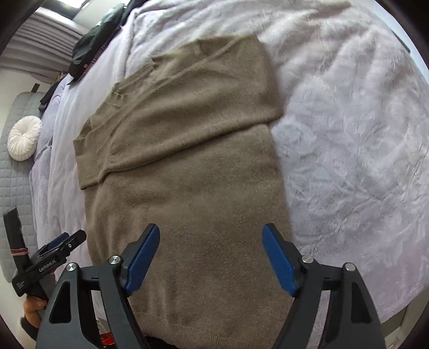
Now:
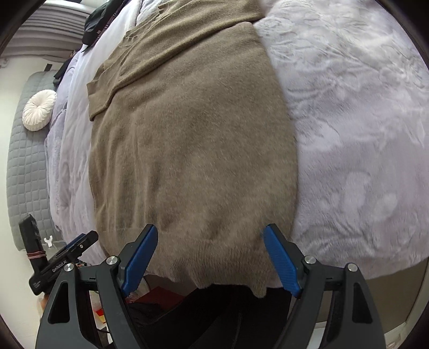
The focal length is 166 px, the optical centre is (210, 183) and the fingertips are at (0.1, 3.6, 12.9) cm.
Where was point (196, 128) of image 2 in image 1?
[210, 259]
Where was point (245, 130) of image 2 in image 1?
[255, 270]
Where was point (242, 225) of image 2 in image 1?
[249, 331]
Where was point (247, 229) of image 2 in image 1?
[253, 334]
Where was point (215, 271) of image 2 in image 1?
out of view
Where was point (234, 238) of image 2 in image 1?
[243, 337]
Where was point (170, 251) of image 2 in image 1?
[193, 340]
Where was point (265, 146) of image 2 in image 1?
[269, 284]
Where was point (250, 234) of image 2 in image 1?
[255, 336]
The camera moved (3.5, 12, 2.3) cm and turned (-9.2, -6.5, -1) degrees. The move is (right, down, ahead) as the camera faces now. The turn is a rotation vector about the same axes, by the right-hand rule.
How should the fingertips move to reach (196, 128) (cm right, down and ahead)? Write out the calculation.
Same point in image 1: (210, 259)
Lens distortion: too large to triangulate
Depth ≈ 17.5 cm
Right of the camera ≈ -1.5 cm
Down from the camera ≈ -6.0 cm
From the fingertips = (right, down, depth) − fingertips = (-1.5, -6.0, 17.5) − (0.1, 3.6, 12.9) = (-1.6, -9.6, 4.6) cm
Between the fingers? no
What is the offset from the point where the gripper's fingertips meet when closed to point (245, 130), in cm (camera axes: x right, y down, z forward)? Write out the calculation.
Same point in image 1: (255, 270)
Lens distortion: too large to triangulate
Depth ≈ 14.6 cm
Right of the camera ≈ 3.2 cm
Down from the camera ≈ -4.9 cm
From the fingertips = (right, down, depth) − fingertips = (3.2, -4.9, 14.6) − (0.1, 3.6, 12.9) = (3.1, -8.5, 1.7) cm
Between the fingers? no
